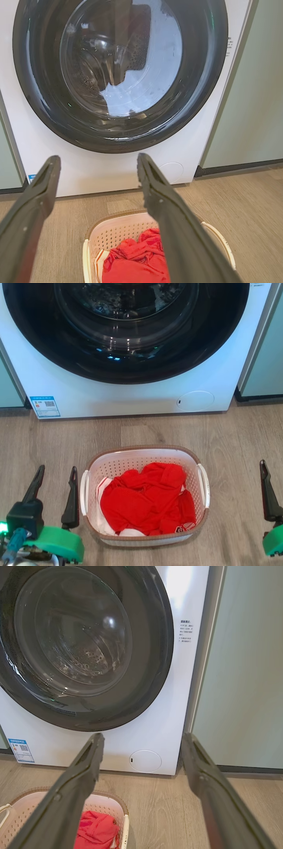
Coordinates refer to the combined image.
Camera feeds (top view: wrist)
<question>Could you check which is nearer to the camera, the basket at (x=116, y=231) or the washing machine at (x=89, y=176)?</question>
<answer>The basket.</answer>
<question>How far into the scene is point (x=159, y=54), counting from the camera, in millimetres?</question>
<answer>486mm.</answer>
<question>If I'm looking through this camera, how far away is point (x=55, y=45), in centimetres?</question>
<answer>38.2cm.</answer>
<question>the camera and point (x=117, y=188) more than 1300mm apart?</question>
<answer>No.</answer>
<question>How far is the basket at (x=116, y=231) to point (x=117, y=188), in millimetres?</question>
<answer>215mm.</answer>
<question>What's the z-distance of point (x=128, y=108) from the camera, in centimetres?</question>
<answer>53.8cm.</answer>
